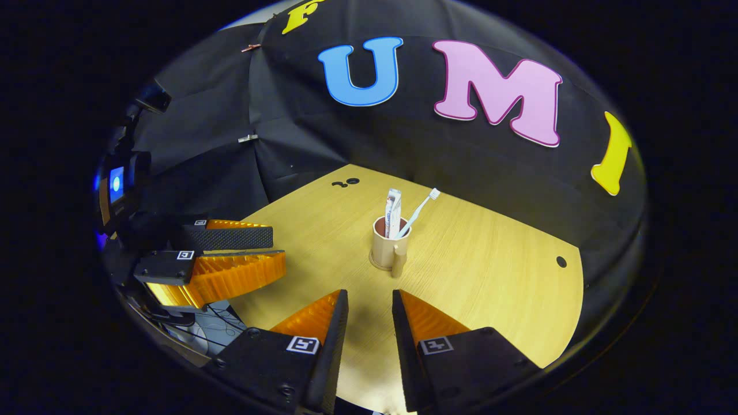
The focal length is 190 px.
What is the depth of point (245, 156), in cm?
73.2
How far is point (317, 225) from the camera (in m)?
0.542
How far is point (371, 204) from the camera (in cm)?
61.6
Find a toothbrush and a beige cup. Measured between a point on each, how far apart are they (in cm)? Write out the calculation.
Toothbrush: pixel (403, 231), depth ≈ 36.3 cm
Beige cup: pixel (388, 254), depth ≈ 37.2 cm
Offset in the image plane ≈ 6.3 cm
Depth offset = 37.2 − 36.3 = 0.9 cm
Distance = √(offset in the image plane² + depth offset²) = √(6.3² + 0.9²) = 6.4 cm
